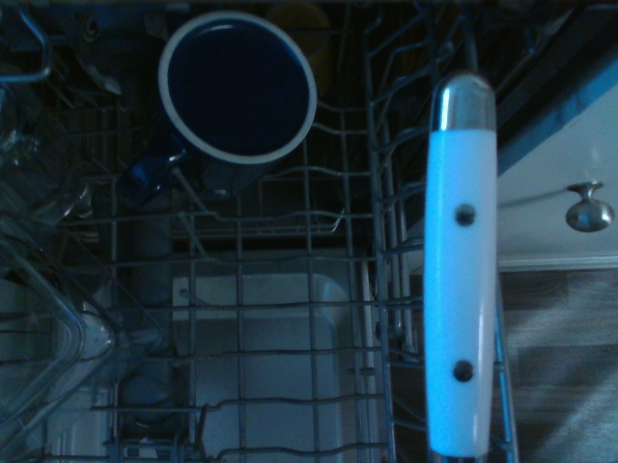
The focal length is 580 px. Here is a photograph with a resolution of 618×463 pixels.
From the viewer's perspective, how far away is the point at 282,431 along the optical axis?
1.697ft

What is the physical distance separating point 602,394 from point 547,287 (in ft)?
0.566

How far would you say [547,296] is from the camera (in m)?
0.891

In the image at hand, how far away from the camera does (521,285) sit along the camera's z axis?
892 millimetres

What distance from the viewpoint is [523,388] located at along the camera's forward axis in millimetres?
869

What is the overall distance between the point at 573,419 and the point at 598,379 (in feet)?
0.230

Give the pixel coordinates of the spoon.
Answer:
(462, 288)

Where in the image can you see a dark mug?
(237, 87)

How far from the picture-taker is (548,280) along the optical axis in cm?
89.4

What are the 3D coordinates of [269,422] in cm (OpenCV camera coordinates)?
(-3.5, 17.3, 51.8)

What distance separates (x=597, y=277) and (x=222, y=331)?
635 mm

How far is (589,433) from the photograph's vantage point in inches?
33.94

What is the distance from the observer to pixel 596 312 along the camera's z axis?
891mm

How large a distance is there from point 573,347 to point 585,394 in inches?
2.70

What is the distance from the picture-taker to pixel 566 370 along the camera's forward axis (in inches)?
34.46

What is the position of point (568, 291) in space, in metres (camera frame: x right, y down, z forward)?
(0.390, 0.100, 0.893)
